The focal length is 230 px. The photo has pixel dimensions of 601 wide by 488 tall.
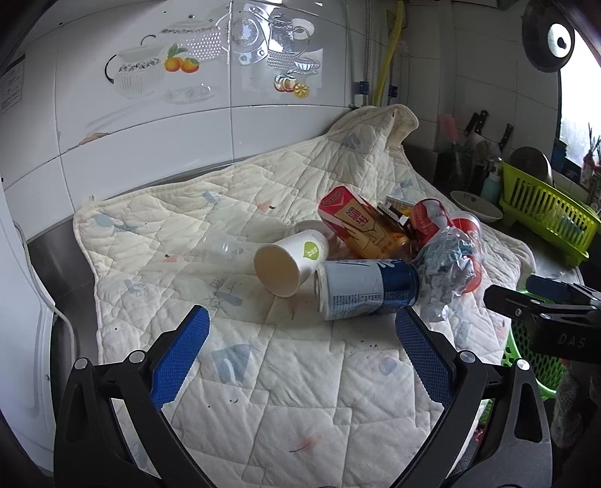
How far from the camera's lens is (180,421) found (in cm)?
14.0

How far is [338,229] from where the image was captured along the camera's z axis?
0.335 metres

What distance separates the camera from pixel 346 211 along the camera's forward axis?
0.327 m

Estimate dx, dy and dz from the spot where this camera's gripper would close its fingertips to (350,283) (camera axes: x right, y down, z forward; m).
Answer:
(0.047, 0.005, 0.092)

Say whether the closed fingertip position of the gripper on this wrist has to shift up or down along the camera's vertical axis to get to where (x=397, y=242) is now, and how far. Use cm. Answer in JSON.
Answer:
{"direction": "up", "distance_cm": 3.5}

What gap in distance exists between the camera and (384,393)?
0.177m

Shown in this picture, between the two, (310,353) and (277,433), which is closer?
(277,433)

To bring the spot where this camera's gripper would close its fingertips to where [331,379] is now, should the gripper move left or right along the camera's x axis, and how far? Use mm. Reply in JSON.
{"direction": "right", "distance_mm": 28}

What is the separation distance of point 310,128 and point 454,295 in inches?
18.87

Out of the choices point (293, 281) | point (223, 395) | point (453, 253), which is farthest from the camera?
point (293, 281)

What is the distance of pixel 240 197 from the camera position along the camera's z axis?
432 mm

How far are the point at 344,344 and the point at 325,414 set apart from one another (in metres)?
0.082

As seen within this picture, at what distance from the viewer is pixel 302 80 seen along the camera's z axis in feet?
1.431

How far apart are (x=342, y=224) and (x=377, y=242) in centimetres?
6.0

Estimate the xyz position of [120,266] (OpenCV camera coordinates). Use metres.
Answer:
(-0.309, 0.041, 0.304)

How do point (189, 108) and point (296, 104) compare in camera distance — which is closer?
point (189, 108)

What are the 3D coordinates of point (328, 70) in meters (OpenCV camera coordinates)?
(0.064, -0.430, 0.460)

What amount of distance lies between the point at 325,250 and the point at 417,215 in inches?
5.97

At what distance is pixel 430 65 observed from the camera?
0.535m

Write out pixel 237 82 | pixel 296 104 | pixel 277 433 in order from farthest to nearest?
pixel 296 104
pixel 237 82
pixel 277 433

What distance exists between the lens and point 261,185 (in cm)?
45.5

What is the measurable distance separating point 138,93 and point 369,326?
47.8 cm

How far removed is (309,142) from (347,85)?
0.229m

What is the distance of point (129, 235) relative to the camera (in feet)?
1.011

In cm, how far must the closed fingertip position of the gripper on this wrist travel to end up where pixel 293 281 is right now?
12.9

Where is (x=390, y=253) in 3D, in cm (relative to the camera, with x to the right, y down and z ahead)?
(11.0, 1.4, 27.8)
